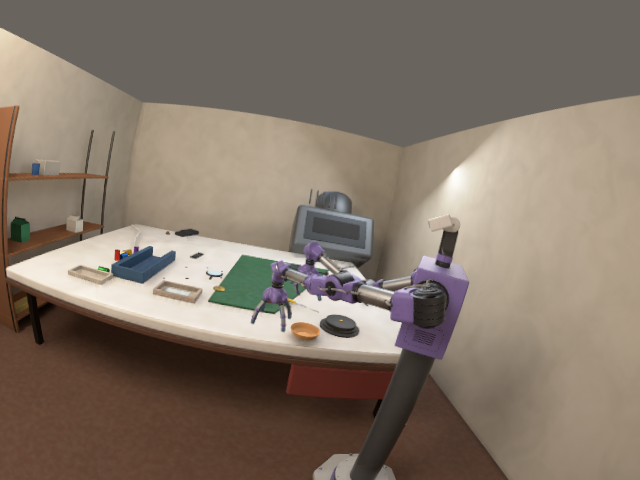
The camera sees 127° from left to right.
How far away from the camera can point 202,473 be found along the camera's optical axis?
1.15 metres

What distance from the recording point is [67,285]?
1.42m

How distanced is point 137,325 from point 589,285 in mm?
2727

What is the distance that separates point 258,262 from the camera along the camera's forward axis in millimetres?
3017

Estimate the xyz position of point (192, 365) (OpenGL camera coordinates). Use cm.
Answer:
(-108.4, -106.7, -212.6)

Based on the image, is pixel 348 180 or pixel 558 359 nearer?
pixel 558 359

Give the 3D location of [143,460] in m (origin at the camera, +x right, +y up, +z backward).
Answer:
(-1.005, -1.256, -1.078)

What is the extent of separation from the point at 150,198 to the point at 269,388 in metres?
3.75

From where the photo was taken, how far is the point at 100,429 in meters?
1.14

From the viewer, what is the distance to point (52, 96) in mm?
1849

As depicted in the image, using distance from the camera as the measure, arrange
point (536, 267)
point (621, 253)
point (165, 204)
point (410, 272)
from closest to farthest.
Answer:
1. point (621, 253)
2. point (536, 267)
3. point (410, 272)
4. point (165, 204)

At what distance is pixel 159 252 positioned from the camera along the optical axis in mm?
2629

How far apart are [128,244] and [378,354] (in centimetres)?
267.1

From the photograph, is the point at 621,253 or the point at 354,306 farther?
the point at 354,306

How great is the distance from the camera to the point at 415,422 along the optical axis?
1.92 meters

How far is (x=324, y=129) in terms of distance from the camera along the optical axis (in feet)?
14.34

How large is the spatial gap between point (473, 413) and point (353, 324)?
137.6cm

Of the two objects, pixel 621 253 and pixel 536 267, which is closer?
pixel 621 253

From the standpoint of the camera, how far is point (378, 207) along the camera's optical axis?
471.0cm

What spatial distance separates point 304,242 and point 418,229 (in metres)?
1.51

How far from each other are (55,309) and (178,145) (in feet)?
10.20

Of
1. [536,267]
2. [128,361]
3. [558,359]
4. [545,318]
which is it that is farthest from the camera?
[128,361]

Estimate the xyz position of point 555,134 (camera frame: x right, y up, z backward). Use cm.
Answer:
(173.3, 77.6, -152.0)
